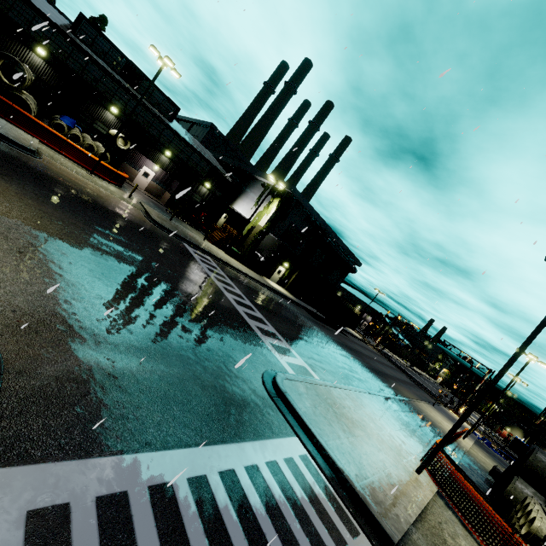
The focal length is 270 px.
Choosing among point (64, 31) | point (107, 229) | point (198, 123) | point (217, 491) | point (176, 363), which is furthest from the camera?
point (198, 123)

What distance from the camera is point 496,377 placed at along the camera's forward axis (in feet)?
33.3

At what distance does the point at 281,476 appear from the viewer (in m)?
5.90

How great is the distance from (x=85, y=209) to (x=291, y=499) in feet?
46.6

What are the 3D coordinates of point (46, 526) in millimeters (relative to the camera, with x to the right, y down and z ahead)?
(-2421, 2713, 2918)

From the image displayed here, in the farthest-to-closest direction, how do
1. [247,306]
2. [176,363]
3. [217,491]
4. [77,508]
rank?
[247,306] > [176,363] > [217,491] > [77,508]

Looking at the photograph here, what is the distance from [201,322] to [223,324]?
148 centimetres

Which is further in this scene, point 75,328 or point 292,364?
point 292,364

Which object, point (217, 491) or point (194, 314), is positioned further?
point (194, 314)

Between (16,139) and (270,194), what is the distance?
23.2 m

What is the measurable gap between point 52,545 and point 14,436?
4.50ft

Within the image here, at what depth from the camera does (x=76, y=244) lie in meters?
9.20

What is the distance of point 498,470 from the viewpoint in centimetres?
1967

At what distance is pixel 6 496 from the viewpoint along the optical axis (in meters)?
2.92

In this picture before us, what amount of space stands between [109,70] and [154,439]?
33.2 meters

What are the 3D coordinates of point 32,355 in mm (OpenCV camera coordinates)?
(-4017, 1377, 4566)

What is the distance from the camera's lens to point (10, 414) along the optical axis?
361 centimetres

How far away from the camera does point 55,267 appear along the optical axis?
7.21 m

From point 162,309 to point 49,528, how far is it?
6.56 meters

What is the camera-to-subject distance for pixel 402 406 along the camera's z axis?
2017 cm

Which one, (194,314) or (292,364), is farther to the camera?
(292,364)

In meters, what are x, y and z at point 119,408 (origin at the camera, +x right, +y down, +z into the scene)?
(-2.69, 2.36, 4.76)

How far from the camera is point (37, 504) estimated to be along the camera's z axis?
3.02 meters
